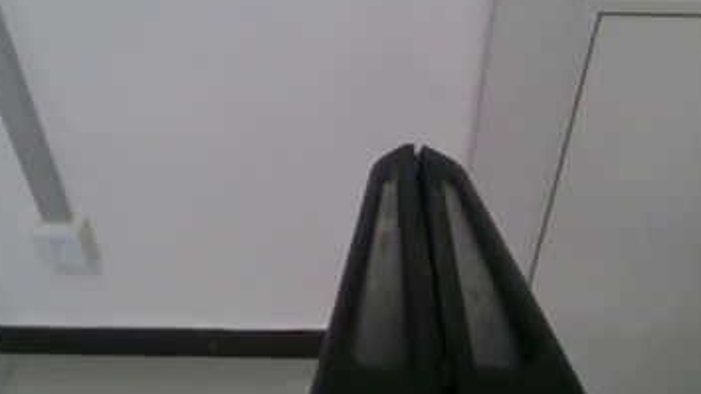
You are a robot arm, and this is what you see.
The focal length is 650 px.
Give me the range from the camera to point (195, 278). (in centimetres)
100.6 centimetres
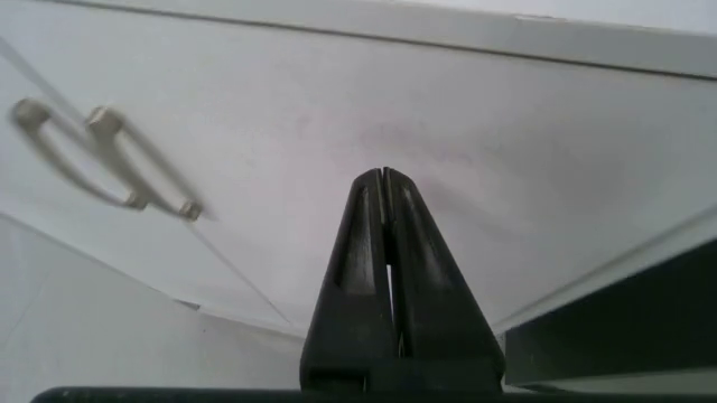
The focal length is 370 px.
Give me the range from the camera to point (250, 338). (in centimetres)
88.2 centimetres
